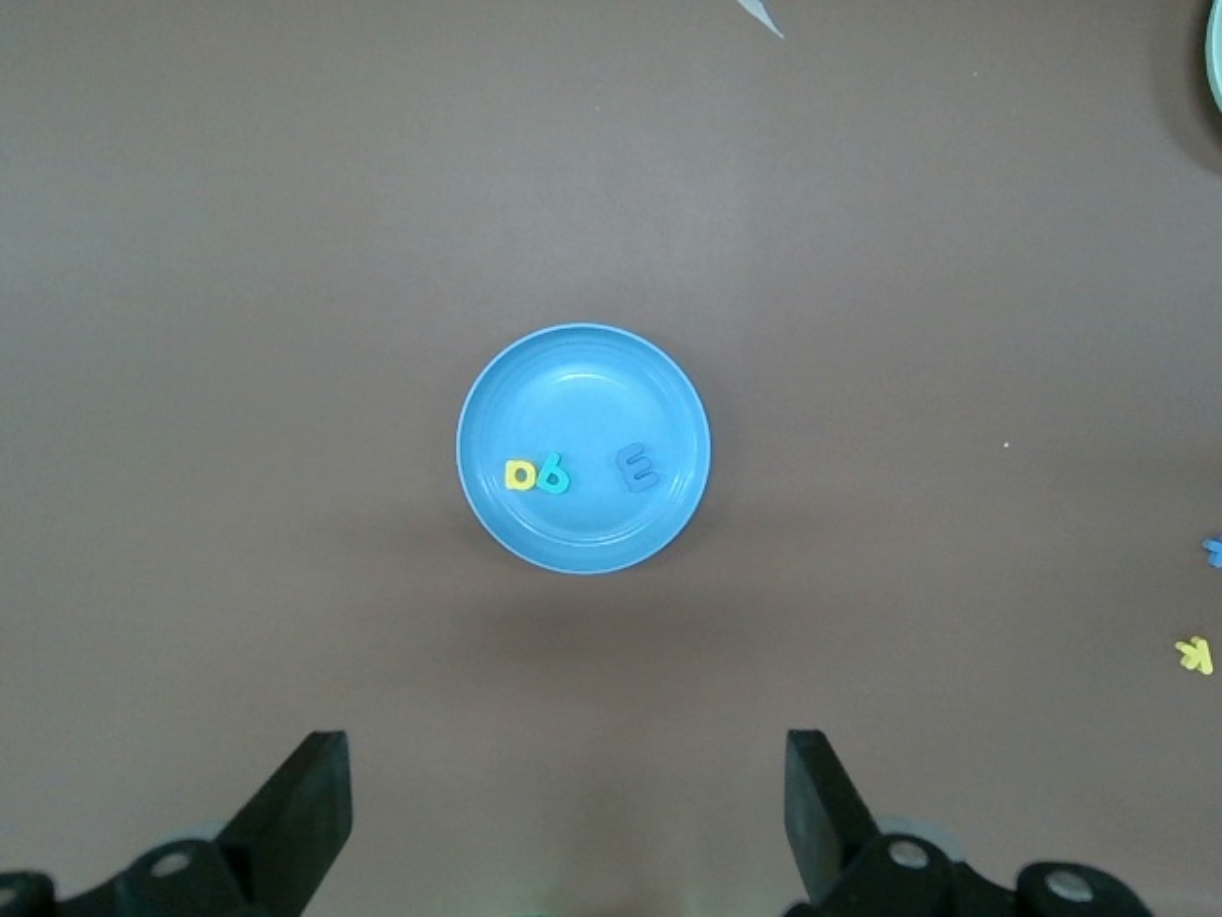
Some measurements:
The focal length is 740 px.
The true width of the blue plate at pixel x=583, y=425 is 19.6 centimetres.
